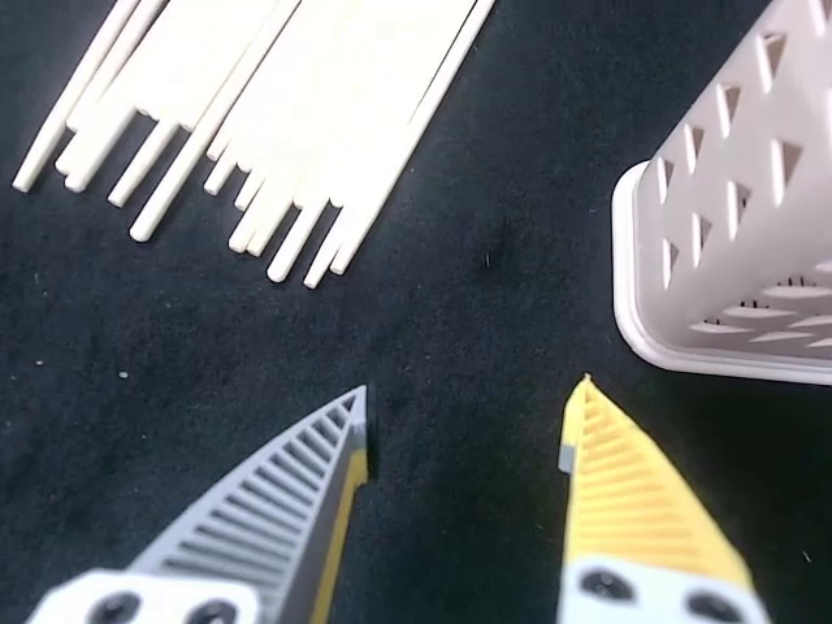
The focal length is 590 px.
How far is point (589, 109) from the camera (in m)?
0.208
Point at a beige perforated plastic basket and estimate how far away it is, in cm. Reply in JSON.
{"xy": [723, 220], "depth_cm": 13.5}
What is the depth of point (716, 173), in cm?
14.2
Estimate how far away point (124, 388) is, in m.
0.170
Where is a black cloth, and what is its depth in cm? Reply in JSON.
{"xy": [472, 347], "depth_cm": 18.0}
